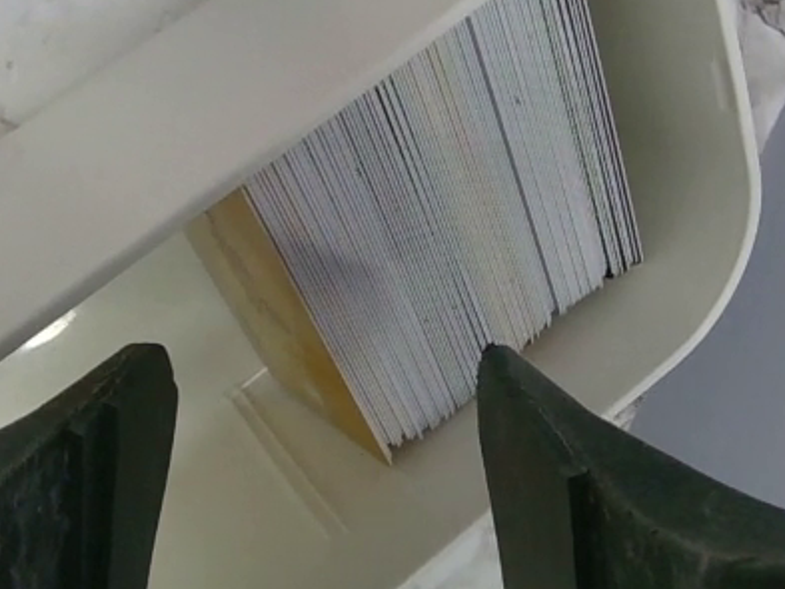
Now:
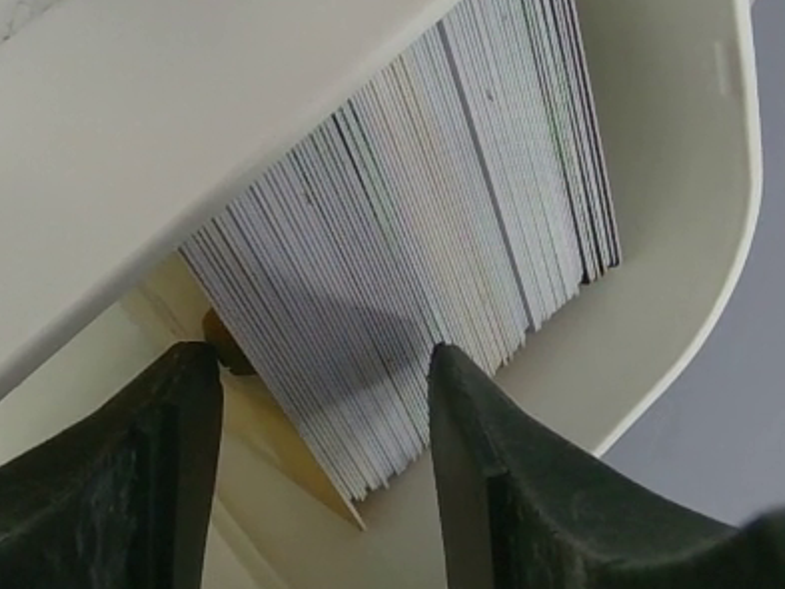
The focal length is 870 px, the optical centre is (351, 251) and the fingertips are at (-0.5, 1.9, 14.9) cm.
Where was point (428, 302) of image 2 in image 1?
[462, 274]
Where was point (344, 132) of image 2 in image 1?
[387, 107]
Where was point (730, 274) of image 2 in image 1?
[732, 274]
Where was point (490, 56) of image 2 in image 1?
[516, 65]
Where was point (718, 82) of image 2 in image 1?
[717, 98]
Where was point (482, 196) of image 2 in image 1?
[511, 188]
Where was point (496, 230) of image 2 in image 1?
[524, 219]
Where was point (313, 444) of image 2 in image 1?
[356, 391]
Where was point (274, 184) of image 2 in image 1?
[326, 144]
